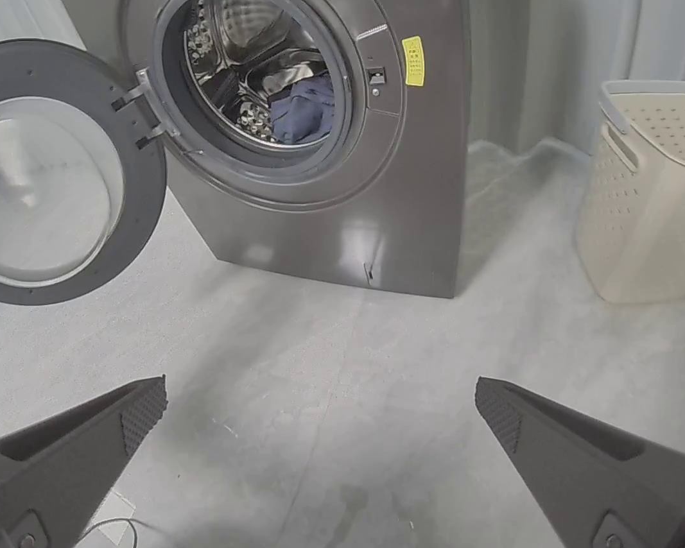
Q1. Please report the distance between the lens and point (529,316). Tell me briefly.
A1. The picture puts point (529,316) at a depth of 62.3cm.

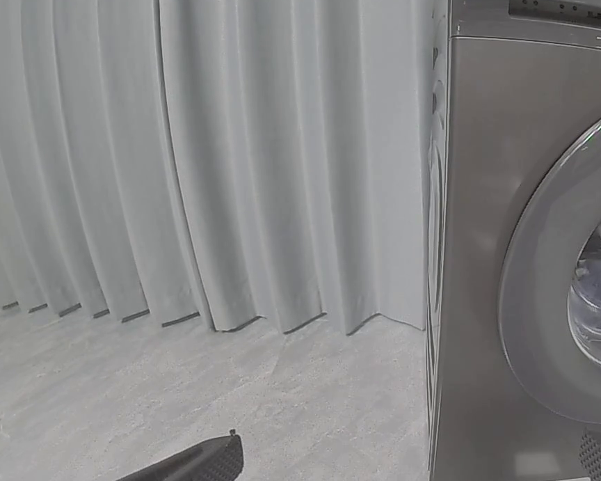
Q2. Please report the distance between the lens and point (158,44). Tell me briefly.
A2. The picture puts point (158,44) at a depth of 84.3cm.

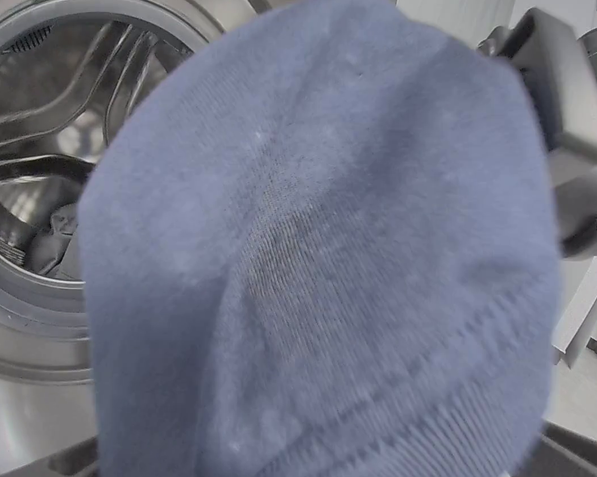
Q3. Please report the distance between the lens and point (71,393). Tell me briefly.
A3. The picture puts point (71,393) at a depth of 27.8cm.

